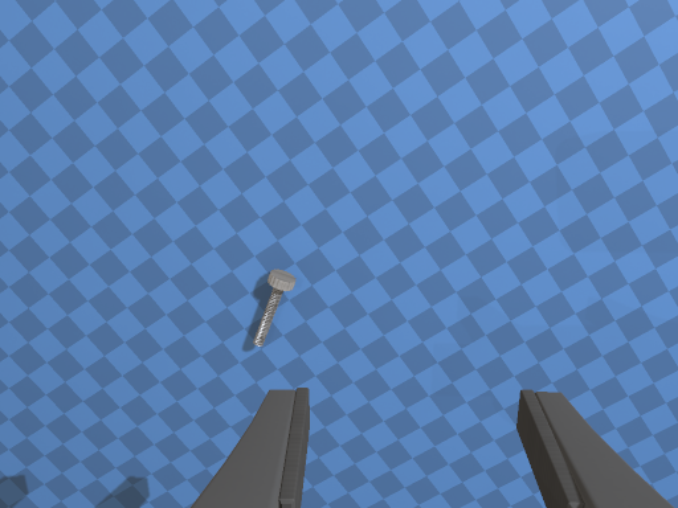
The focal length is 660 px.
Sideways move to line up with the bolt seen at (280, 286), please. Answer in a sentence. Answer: To line the gripper up with the bolt seen at (280, 286), it needs to move 3.7 centimeters left.
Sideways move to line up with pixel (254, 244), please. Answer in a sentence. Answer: To line the gripper up with pixel (254, 244), it needs to move 4.6 centimeters left.
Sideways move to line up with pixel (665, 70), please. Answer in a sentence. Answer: To line the gripper up with pixel (665, 70), it needs to move 8.7 centimeters right.
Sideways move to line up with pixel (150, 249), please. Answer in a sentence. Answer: To line the gripper up with pixel (150, 249), it needs to move 8.4 centimeters left.
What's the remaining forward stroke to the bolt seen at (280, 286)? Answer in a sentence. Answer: The fingertips would draw level with the bolt seen at (280, 286) after a forward move of 11.1 centimeters.
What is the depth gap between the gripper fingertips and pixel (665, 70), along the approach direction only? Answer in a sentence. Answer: The along-axis distance from the fingertips to pixel (665, 70) works out to 12.0 centimeters.
